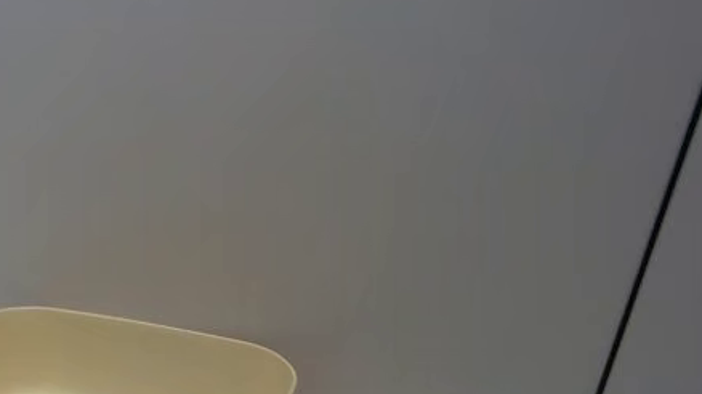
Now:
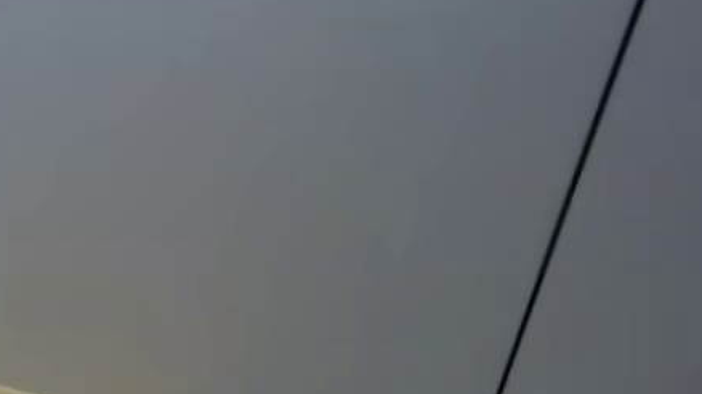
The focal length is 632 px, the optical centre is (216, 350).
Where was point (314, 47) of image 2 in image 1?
out of view
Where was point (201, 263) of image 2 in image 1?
[310, 173]
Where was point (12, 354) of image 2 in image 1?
[130, 285]
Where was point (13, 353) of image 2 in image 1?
[132, 284]
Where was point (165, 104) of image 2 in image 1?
[263, 7]
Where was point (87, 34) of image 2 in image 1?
out of view
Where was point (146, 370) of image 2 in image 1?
[262, 290]
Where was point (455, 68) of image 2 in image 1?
out of view
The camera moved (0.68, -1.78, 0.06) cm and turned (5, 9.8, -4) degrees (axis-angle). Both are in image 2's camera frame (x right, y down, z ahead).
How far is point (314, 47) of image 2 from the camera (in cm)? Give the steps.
Same point in image 1: out of view, so can't triangulate
Depth by eye ≈ 35.0 cm
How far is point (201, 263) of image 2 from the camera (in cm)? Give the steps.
Same point in image 1: (310, 173)
Lens distortion: small
Corrected for the turn = (310, 173) rotated by (-5, -9.8, 4) degrees = (210, 236)
Parallax in y = 236 − 263 = -27 px
Pixels from centre = 236 − 350 = -114 px
Depth = (focal length × move down − pixels from centre × move ahead) / parallax = (632 × (-1.78) − (-114) × 0.06) / (-27) = (-1124.96 − (-6.84)) / (-27) = -1118.12 / (-27) = 41.4 cm
